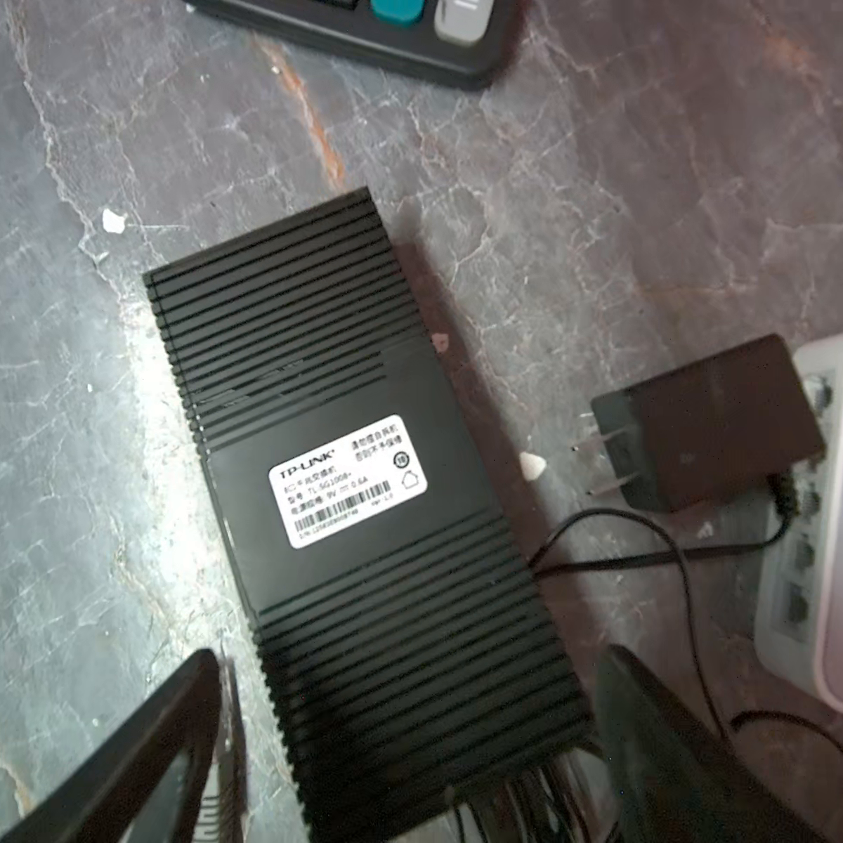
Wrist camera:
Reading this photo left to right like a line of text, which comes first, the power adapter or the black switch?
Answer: the black switch
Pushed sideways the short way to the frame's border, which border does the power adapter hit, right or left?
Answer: right
